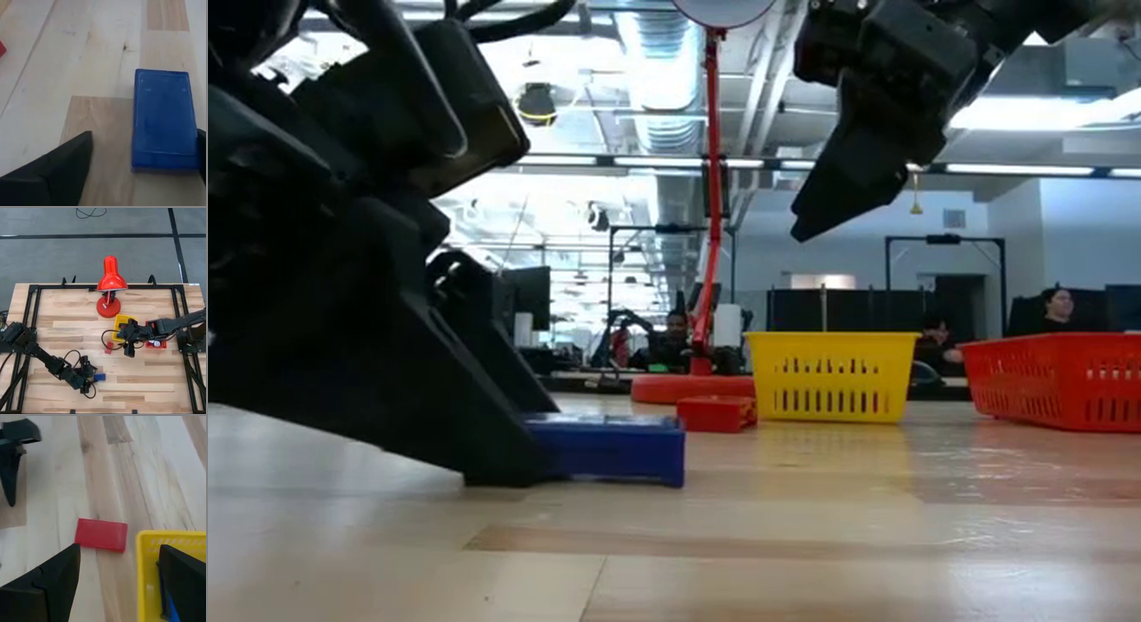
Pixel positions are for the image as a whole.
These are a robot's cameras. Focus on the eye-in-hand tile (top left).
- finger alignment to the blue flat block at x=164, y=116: right: 0.009 metres; up: 0.018 metres
